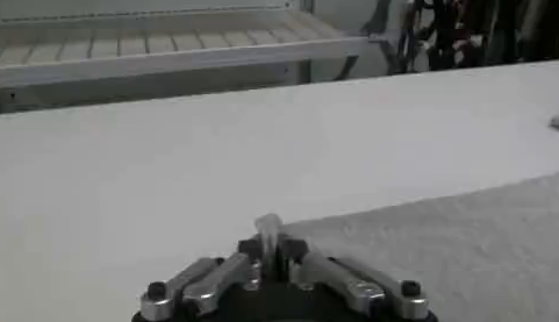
**Depth of the spot at 534,204 from the viewer?**
0.280m

**Depth of the shirt @ 480,256 from the viewer?**
0.234m

**Depth of the spot at 106,92 from the viewer?**
1.055m

**Depth of the spot at 73,116 from the viewer?**
0.363m

**Depth of the spot at 194,164 from the viewer?**
0.302m

**Depth of the spot at 429,116 from the viewer?**
0.396m

**Which of the spot at 294,184 and the spot at 71,312 is at the front, depth-wise?**
the spot at 71,312

**What's the spatial distance between the spot at 429,116 and the shirt @ 480,256?**
0.193m

